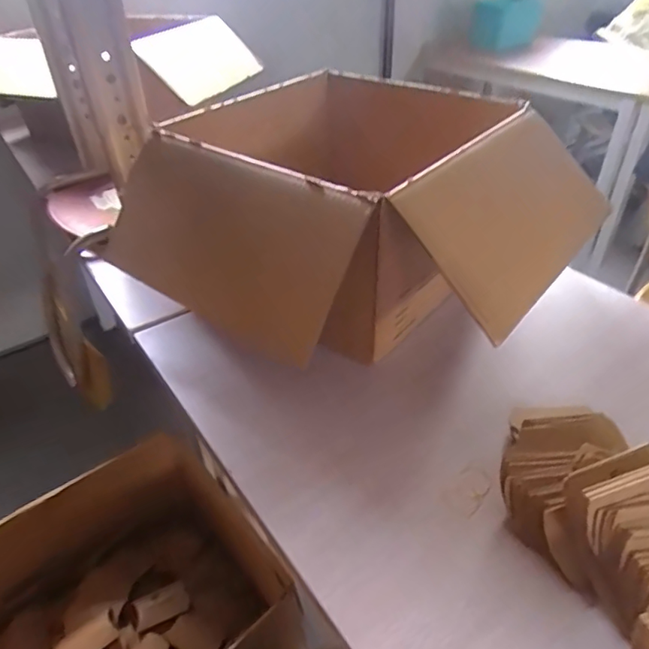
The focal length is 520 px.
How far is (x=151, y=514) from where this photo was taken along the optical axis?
0.920m

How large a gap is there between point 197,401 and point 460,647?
362 millimetres

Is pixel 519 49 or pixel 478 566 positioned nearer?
pixel 478 566

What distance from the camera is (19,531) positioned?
817 millimetres

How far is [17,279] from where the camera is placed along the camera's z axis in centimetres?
133.7

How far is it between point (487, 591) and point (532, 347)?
32.1cm

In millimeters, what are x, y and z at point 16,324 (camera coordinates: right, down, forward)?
(-928, 1, 1565)

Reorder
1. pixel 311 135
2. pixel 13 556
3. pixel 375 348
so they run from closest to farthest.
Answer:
1. pixel 375 348
2. pixel 13 556
3. pixel 311 135

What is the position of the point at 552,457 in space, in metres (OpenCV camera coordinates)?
(0.214, 0.125, 0.486)

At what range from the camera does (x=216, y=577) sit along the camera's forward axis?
0.883 m

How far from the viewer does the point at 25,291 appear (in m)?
1.385

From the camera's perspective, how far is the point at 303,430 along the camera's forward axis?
560 mm

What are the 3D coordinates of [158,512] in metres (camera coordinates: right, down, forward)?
(-0.296, 0.335, 0.924)

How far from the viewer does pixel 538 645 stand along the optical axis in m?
0.388

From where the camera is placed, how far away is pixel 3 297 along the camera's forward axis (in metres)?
1.392

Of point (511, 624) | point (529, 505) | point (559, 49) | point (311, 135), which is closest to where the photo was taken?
point (511, 624)

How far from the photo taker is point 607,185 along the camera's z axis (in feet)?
5.974

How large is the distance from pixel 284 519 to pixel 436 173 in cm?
38.8

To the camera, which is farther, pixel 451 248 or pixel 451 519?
pixel 451 248

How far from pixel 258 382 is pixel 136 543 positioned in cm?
50.4

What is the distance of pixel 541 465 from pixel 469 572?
12.0 cm

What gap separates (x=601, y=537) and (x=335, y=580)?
0.215m
